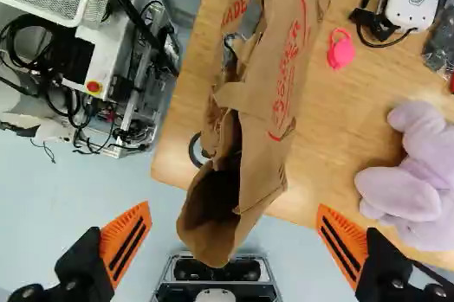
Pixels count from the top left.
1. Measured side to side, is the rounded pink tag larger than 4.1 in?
no
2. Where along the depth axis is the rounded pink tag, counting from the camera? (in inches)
16.9
